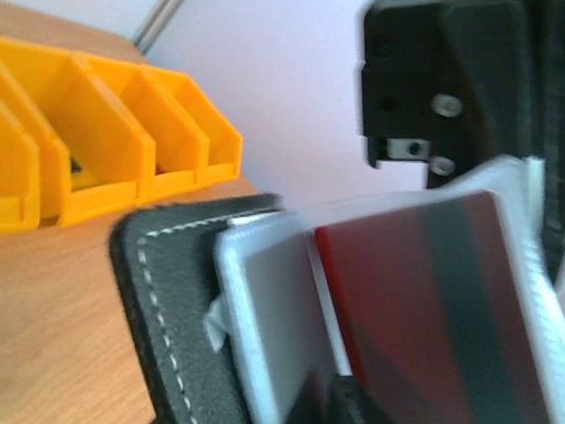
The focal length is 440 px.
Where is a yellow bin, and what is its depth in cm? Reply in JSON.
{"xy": [96, 150], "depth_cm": 48.4}
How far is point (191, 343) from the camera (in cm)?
6.2
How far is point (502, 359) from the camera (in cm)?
7.8
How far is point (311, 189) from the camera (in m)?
0.81
